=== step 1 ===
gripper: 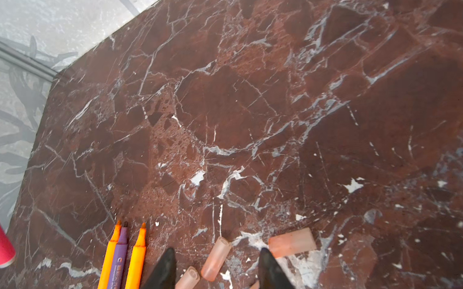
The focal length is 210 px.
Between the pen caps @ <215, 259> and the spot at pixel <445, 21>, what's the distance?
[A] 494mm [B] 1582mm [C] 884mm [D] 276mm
D

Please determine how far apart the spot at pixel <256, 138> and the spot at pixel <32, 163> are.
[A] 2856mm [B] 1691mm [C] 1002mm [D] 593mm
D

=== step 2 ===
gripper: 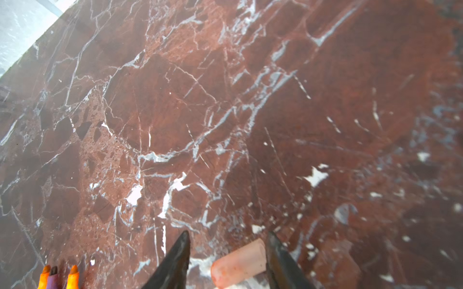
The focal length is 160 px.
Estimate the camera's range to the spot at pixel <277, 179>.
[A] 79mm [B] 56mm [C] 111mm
C

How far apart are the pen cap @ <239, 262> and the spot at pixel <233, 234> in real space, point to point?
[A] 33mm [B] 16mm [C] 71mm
B

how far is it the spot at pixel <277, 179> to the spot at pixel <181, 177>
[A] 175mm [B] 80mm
B

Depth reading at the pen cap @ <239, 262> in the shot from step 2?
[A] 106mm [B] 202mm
A

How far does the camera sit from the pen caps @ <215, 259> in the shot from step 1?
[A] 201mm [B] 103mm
A

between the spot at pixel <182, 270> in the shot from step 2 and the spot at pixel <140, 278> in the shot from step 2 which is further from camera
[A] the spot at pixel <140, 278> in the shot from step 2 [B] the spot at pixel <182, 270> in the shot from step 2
A

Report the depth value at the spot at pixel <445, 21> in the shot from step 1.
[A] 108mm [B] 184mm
B

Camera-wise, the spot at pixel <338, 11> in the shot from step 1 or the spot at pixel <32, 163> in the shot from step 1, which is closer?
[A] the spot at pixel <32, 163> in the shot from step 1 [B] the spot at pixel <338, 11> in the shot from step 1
B

